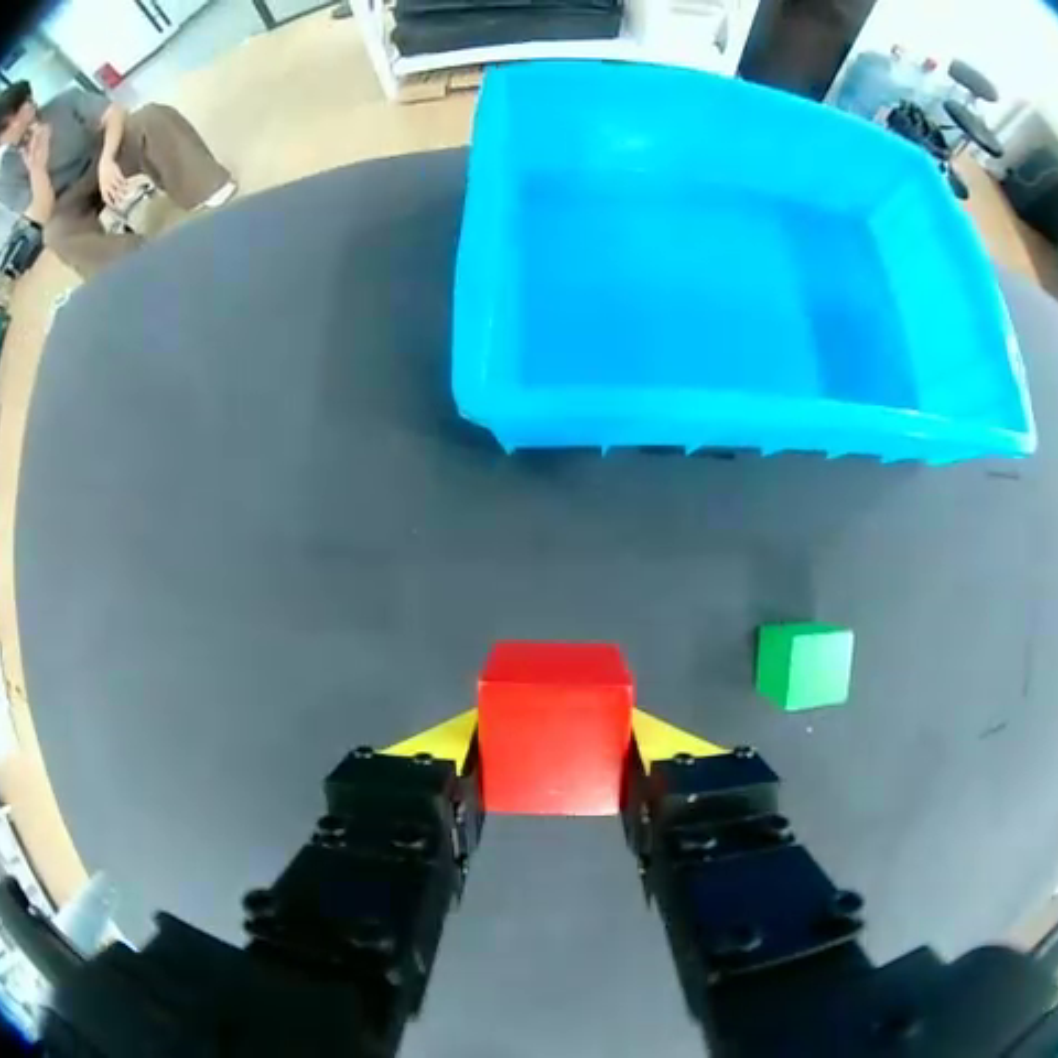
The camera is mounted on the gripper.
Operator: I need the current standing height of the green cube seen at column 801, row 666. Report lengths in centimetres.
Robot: 2.9
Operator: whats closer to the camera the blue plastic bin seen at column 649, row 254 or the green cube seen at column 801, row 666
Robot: green cube
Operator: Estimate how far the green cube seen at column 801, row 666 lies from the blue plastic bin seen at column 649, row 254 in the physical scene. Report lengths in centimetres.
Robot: 18.5
